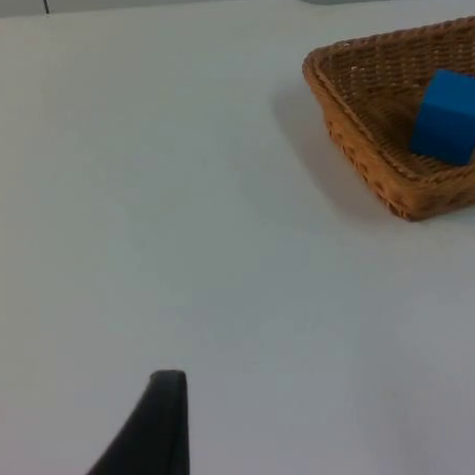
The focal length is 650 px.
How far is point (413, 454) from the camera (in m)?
0.398
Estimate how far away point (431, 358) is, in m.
0.441
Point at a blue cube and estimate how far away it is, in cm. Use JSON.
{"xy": [458, 99], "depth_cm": 51.2}
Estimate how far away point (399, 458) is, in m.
0.397
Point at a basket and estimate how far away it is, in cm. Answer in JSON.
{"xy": [368, 81], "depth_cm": 59.3}
